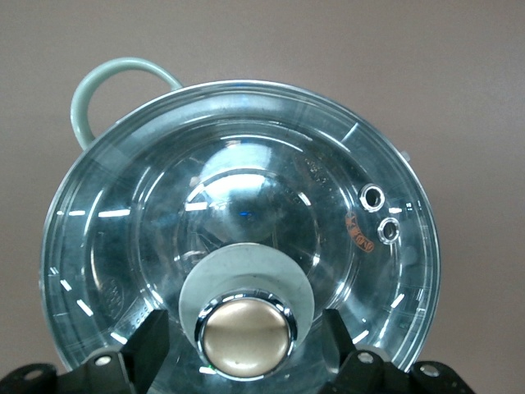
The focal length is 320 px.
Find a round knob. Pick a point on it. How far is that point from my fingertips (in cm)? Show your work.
Where the fingertips would meet: pixel (245, 320), depth ≈ 16.4 cm
Round knob: pixel (247, 336), depth ≈ 13.9 cm
Forward = object depth - fingertip depth = 13.9 - 16.4 = -2.5 cm
Right of the fingertips ≈ 0.3 cm
Down from the fingertips ≈ -0.3 cm
Straight-line distance = sqrt(forward^2 + right^2 + down^2) = sqrt((-2.5)^2 + 0.3^2 + (-0.3)^2) = 2.5 cm
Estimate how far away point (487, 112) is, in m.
0.325
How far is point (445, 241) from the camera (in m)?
0.343
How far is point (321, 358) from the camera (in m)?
0.230
